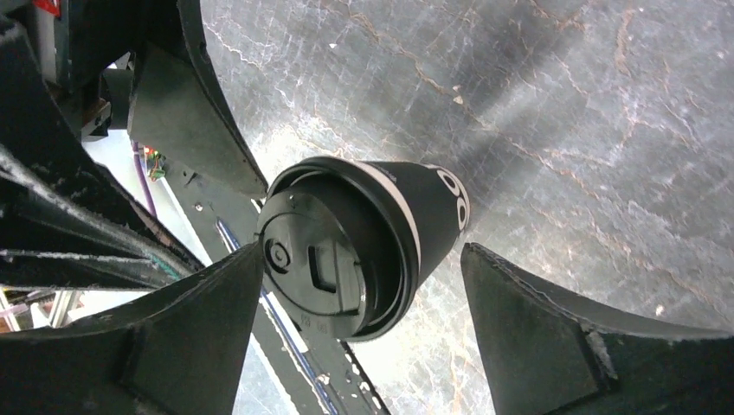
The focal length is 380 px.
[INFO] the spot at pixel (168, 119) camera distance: 18.0 centimeters
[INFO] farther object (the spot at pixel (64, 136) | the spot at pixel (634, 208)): The spot at pixel (634, 208)
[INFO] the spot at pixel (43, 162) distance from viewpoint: 9.8 centimeters
